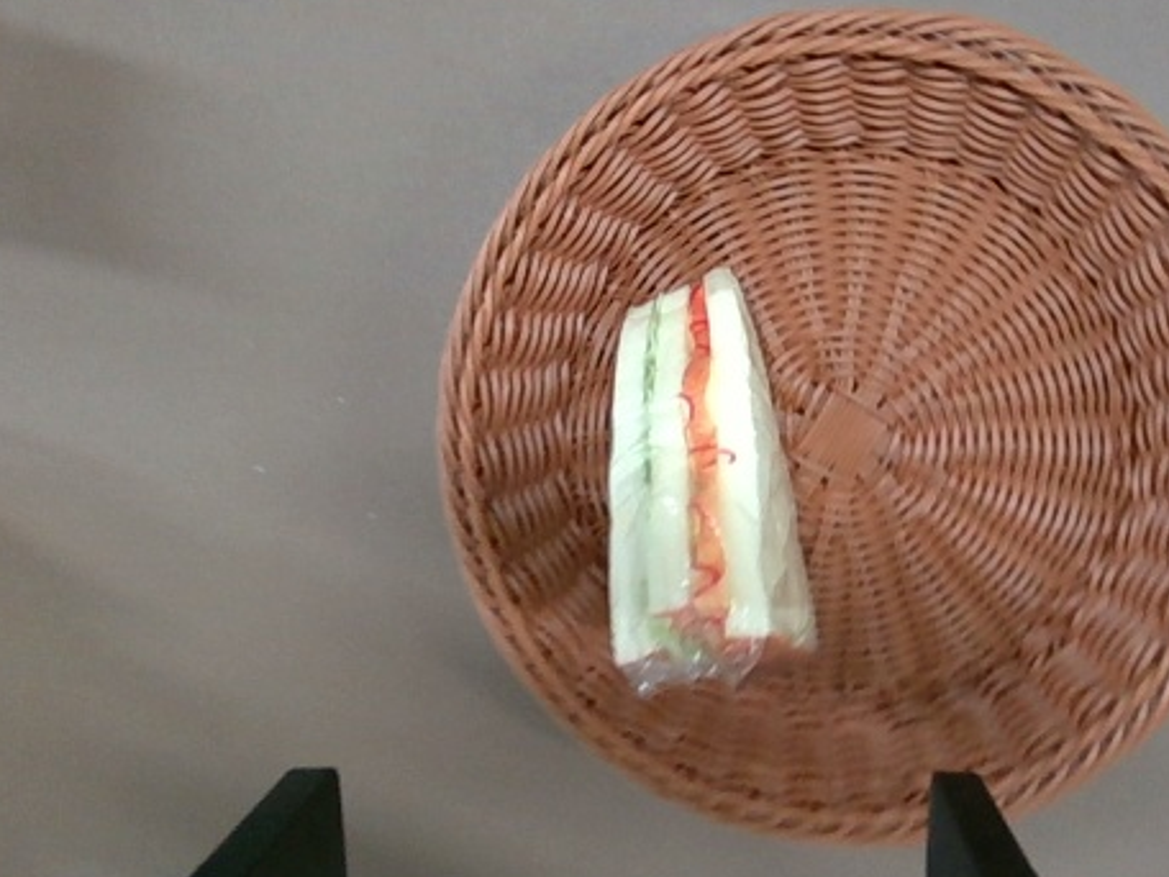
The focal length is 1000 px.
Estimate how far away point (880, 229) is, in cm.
37.5
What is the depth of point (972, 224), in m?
0.371
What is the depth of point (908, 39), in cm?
32.7
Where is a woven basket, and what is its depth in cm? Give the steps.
Pixel: (1003, 285)
Endpoints: (861, 14), (861, 839)
Size in pixels = 839 - 14 = 825 px
Real size ~ 28.9 cm
Distance = focal length * real size / size in pixels = 1000 * 28.9 / 825 = 35.0 cm
